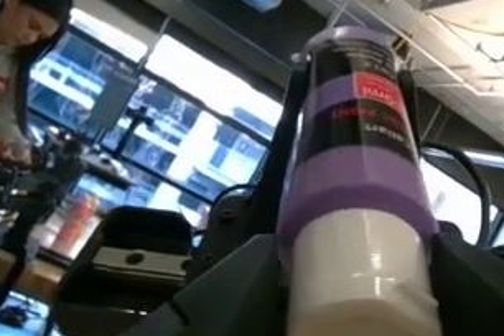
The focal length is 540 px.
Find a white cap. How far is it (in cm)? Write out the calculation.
Position in the image: (358, 310)
Endpoints: (290, 300), (434, 300)
Size in the image = 434 − 290 = 144 px
Physical size ≈ 2.5 cm
Distance from the camera = focal length × physical size / size in the image = 540 × 2.5 / 144 = 9.4 cm
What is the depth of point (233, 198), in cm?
20.5
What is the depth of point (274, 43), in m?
4.413
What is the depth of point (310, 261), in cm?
9.7
